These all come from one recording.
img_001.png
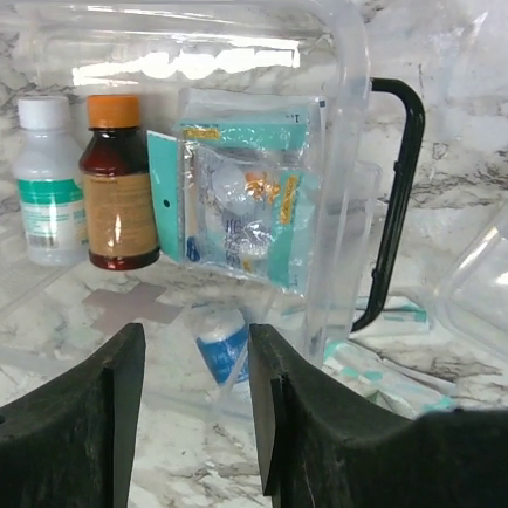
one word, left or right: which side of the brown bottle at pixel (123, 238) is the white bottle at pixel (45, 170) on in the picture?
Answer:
left
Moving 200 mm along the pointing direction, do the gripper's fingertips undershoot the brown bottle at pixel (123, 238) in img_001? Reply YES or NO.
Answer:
NO
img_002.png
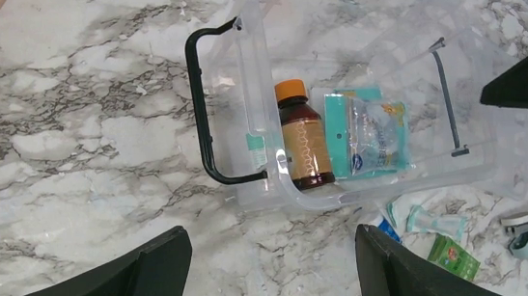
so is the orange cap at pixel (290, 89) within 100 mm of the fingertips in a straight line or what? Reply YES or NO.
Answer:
NO
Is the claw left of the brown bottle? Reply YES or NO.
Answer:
YES
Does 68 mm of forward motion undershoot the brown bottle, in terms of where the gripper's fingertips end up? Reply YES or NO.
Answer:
YES
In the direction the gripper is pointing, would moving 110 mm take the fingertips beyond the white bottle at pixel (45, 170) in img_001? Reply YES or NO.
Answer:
NO
